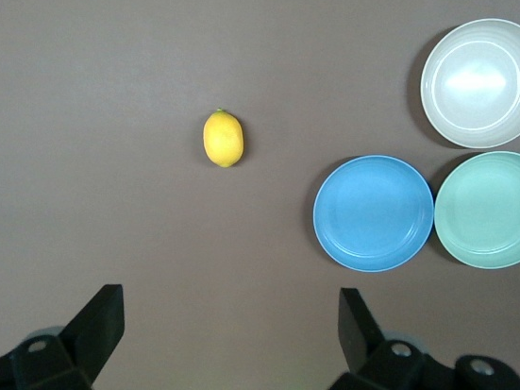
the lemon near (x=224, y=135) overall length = 88 mm
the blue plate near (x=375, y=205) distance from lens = 617 mm
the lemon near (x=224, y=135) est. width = 61 mm
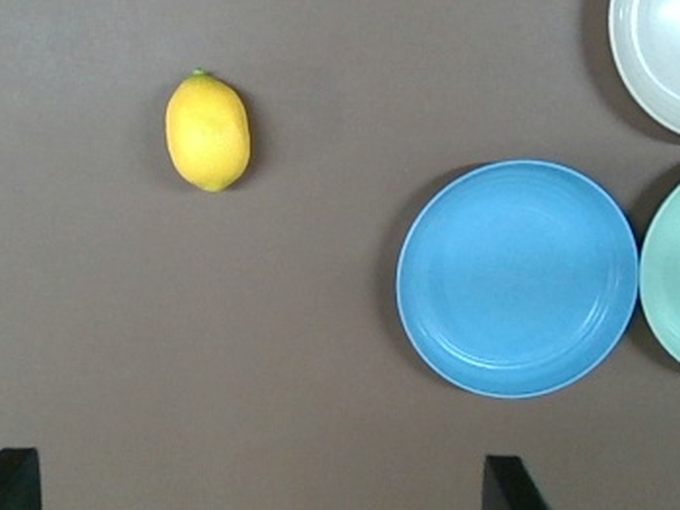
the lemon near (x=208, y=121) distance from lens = 547 mm
